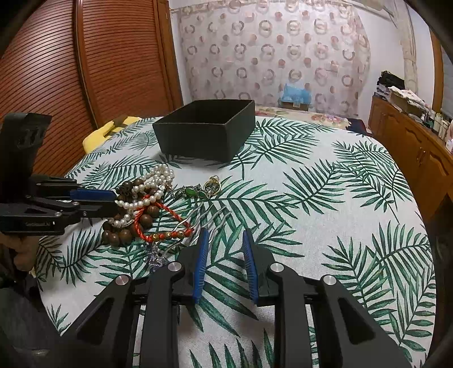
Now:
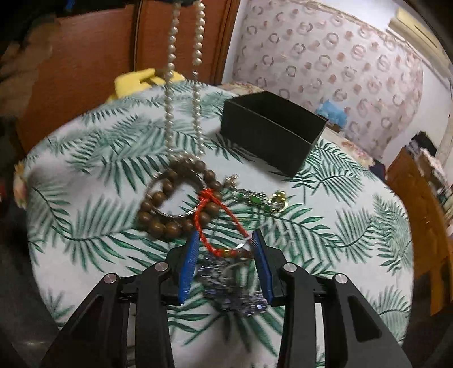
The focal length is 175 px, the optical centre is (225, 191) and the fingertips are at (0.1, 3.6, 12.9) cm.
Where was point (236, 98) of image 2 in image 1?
[165, 117]
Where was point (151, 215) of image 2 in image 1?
[110, 231]
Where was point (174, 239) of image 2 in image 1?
[130, 243]
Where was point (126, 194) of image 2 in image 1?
[96, 222]
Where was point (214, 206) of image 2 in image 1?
[153, 207]
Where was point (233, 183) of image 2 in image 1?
[169, 186]
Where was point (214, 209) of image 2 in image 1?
[153, 210]
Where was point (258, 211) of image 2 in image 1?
[195, 200]
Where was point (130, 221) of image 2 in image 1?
[100, 240]
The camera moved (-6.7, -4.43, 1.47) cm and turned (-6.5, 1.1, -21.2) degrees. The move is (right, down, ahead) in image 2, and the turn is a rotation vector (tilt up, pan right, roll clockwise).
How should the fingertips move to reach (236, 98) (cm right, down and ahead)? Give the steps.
Match in image 1: (165, 117)
Lens distortion: too large to triangulate
Depth by eye ≈ 22.5 cm
Right of the camera ≈ 1.6 cm
Down from the camera ≈ -13.3 cm
Offset = (right, down, depth) − fingertips = (1.6, -13.3, 22.5) − (0.1, 3.6, 12.9) = (1.5, -16.9, 9.6) cm
Between the fingers? no
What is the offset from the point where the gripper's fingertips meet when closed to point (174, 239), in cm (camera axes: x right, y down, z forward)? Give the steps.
Match in image 1: (130, 243)
Lens distortion: too large to triangulate
Depth by eye ≈ 13.9 cm
Right of the camera ≈ -4.3 cm
Down from the camera ≈ 4.1 cm
Offset = (right, down, depth) − fingertips = (-4.3, 4.1, 13.9) − (0.1, 3.6, 12.9) = (-4.4, 0.5, 1.0) cm
Between the fingers? maybe
